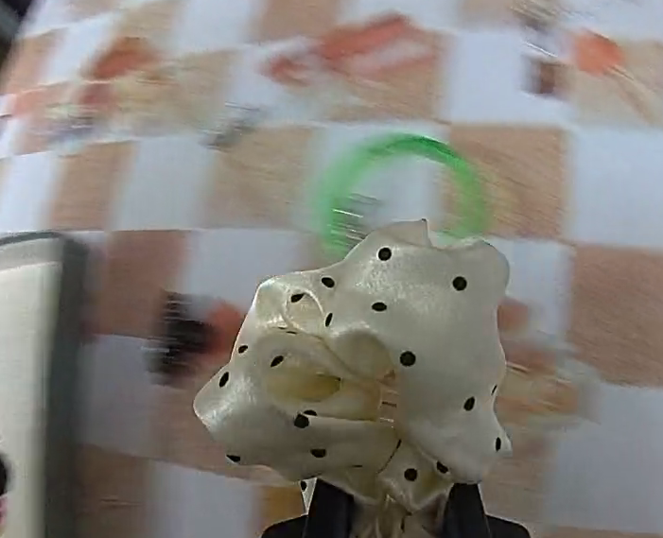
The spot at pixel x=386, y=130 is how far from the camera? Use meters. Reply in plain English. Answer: The range from the camera to the spot at pixel x=386, y=130 is 0.303 meters.
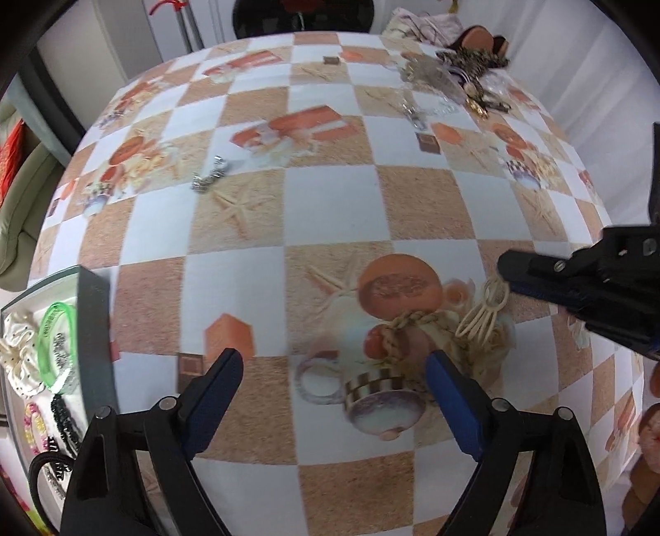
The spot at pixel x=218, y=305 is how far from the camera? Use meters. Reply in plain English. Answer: The range from the camera to the spot at pixel x=218, y=305 is 0.139 meters.
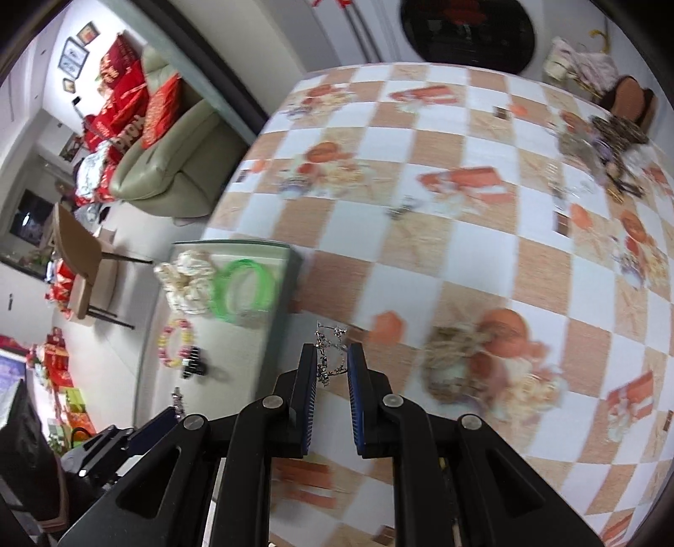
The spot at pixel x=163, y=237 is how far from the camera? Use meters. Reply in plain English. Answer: The range from the camera to the spot at pixel x=163, y=237 is 1.429 meters.
